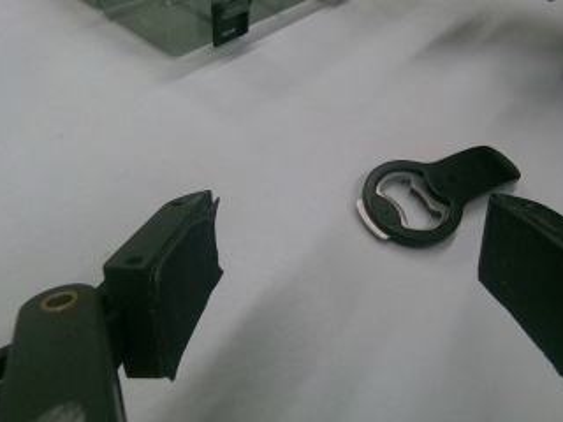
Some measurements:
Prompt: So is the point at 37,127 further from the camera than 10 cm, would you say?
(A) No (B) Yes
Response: (B)

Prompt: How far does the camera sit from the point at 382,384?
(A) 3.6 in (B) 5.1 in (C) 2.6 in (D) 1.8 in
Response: (B)

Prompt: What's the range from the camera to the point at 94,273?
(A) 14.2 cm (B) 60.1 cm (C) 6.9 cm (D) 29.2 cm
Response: (A)

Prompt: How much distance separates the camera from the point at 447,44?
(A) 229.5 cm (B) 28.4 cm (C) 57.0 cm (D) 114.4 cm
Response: (B)

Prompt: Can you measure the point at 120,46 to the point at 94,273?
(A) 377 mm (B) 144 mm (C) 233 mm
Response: (B)

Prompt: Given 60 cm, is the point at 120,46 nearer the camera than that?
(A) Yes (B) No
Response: (A)

